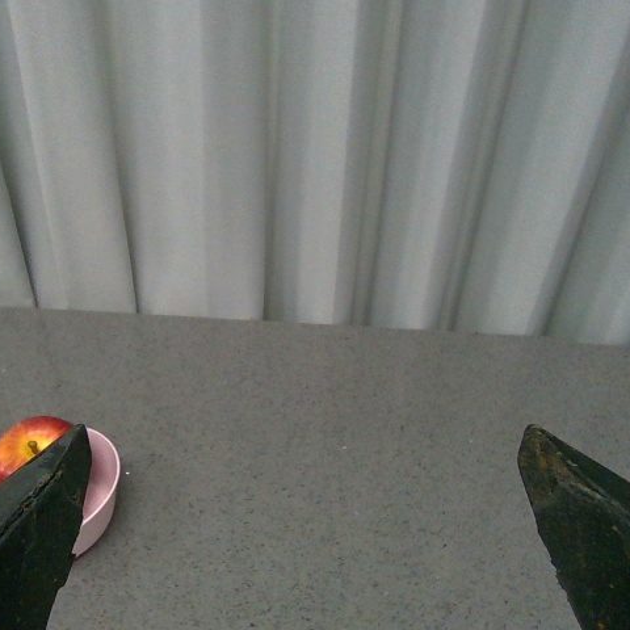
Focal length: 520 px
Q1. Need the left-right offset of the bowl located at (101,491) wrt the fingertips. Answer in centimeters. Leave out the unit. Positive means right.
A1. -13.0

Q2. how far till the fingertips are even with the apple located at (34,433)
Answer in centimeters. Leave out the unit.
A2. 21.3

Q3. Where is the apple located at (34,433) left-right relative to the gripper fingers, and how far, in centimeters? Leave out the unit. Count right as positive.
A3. -16.9

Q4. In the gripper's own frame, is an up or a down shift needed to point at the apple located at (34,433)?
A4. down

